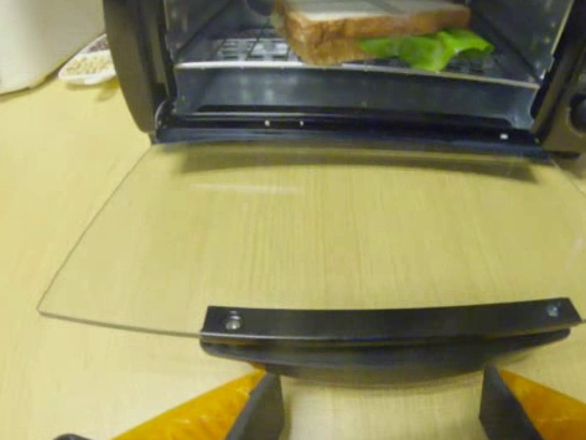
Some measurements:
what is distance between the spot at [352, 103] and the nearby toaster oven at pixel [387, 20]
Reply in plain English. The 3D distance between the spot at [352, 103] and the nearby toaster oven at pixel [387, 20] comes to 71 mm.
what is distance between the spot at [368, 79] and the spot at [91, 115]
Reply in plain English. The 3D distance between the spot at [368, 79] and the spot at [91, 115] comes to 243 mm.
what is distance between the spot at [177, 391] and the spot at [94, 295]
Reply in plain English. The 3D distance between the spot at [177, 391] and the spot at [94, 295] comes to 77 mm.
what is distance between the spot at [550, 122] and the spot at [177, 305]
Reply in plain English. The 3D distance between the spot at [550, 122] and the spot at [177, 305] comes to 260 mm.
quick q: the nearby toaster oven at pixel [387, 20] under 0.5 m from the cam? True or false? true
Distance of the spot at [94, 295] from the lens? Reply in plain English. Along the camera's viewing axis, the spot at [94, 295] is 200 mm out.
